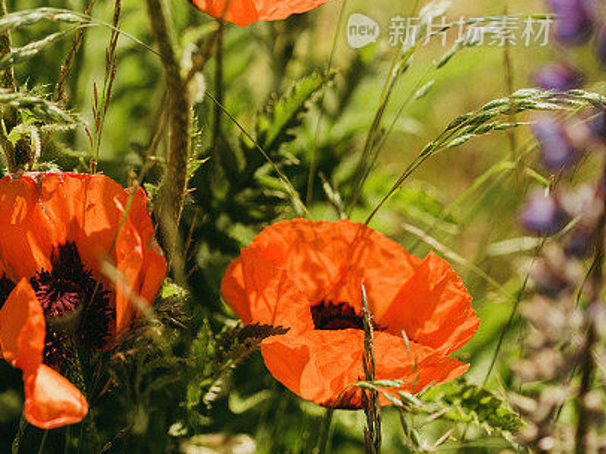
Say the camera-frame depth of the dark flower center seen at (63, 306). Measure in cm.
54.1 centimetres

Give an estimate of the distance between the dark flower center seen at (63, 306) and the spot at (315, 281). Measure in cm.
8.4 centimetres

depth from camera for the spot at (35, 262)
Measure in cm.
55.0 centimetres

